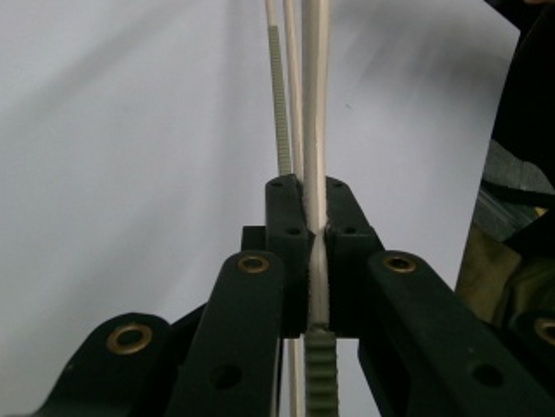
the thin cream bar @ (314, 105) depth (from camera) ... 9 cm
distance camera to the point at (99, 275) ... 16 cm
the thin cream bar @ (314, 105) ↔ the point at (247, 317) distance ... 5 cm
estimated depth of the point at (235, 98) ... 23 cm
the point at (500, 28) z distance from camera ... 42 cm
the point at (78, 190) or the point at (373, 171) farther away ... the point at (373, 171)
